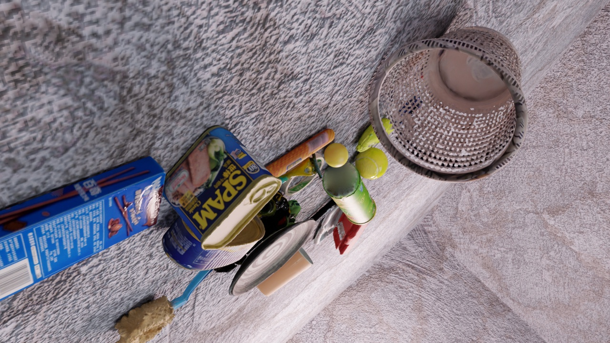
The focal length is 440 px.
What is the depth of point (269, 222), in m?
0.654
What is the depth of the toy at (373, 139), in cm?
81.4
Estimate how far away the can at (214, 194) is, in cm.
45.4
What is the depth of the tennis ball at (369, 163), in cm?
87.4
